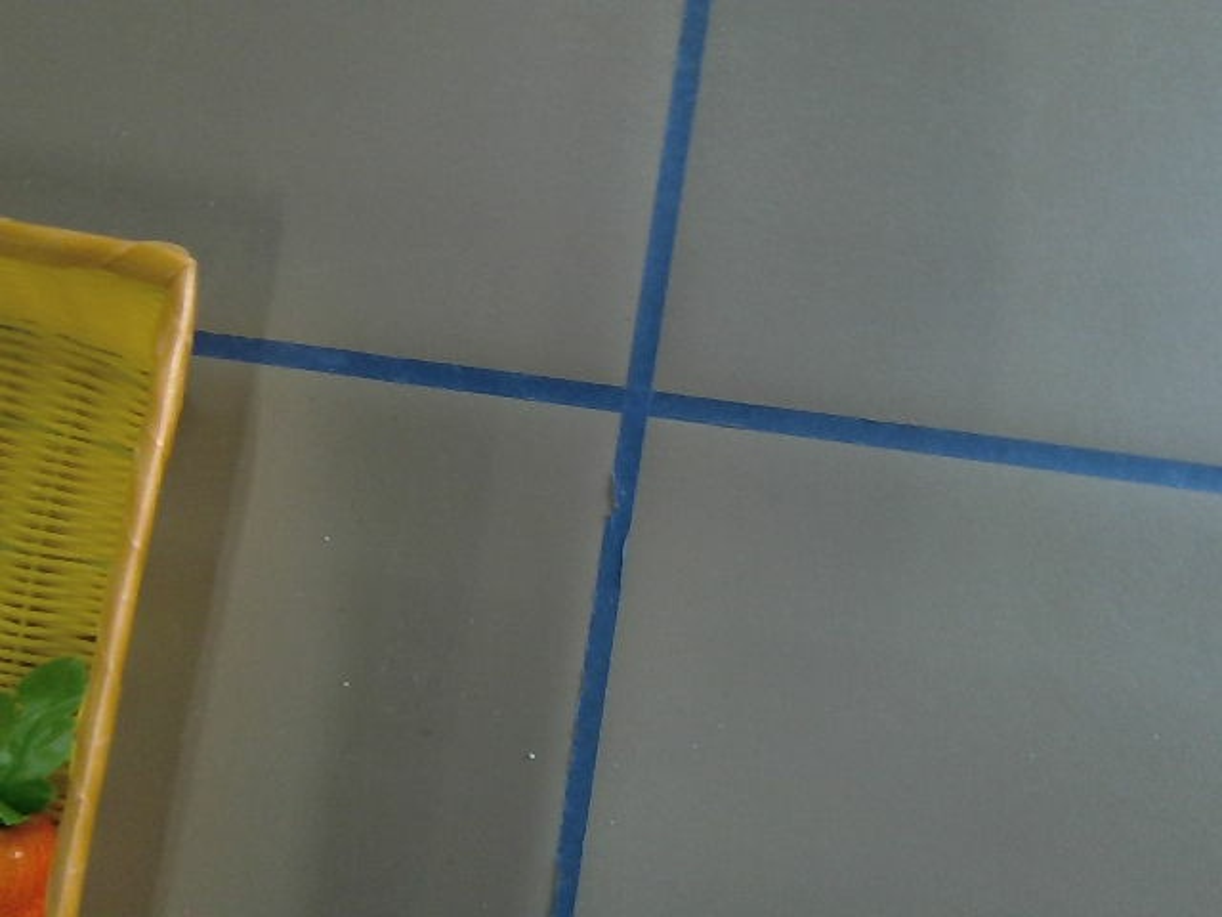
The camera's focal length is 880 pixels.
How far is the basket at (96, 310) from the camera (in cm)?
28.7
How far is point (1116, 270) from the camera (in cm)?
33.1
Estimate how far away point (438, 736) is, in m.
0.342
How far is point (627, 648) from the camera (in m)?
0.339
